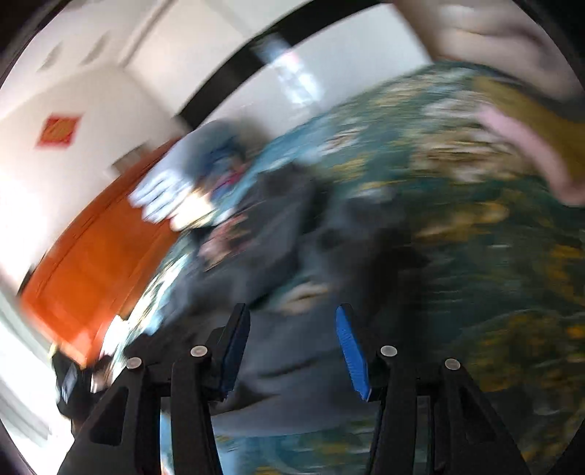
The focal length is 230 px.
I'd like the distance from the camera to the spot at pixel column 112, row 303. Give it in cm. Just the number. 86.0
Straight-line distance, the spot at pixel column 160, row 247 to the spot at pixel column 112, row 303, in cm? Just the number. 46.0
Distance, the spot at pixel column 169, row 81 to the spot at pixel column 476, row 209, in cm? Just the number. 232.8
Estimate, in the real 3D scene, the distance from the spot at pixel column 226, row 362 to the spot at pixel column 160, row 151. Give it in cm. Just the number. 184.8
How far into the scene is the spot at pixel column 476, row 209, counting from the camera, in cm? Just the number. 17.1
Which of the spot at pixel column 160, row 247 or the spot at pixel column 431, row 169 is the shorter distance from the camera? spot at pixel column 431, row 169
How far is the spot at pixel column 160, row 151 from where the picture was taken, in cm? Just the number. 139.6
